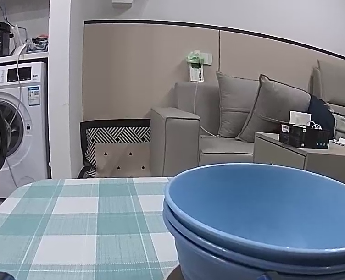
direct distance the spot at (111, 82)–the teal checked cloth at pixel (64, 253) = 6.2 ft
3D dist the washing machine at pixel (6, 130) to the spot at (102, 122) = 2.9 ft
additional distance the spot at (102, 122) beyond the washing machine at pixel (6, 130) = 2.7 ft
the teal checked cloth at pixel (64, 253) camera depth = 1.0 ft
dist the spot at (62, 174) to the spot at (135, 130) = 2.4 ft
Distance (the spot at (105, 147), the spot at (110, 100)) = 1.2 ft
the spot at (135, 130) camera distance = 7.0 ft
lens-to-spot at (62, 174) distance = 5.2 ft
